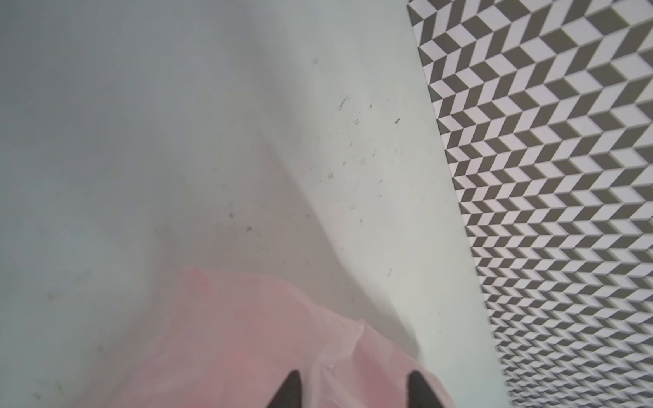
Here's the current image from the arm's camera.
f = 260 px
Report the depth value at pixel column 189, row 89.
17.6 centimetres
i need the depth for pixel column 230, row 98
19.2 centimetres
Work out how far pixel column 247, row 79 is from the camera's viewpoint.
20.2 centimetres
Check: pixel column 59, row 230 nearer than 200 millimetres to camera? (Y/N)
Y
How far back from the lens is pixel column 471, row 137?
38.9 centimetres
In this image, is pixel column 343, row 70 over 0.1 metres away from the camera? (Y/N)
Y
